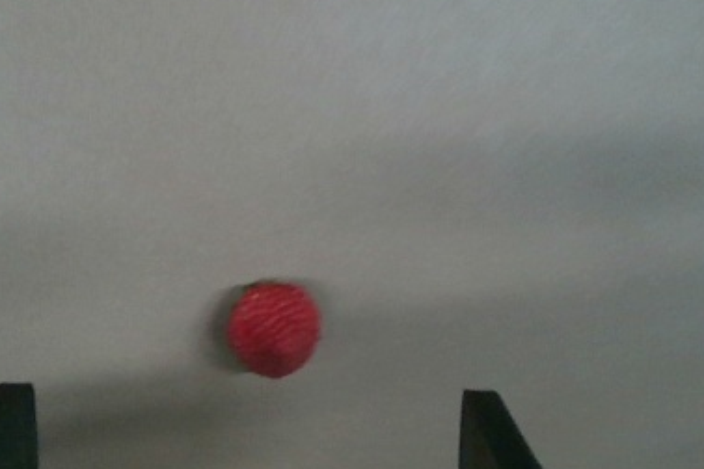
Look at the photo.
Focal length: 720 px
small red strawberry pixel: (274, 328)
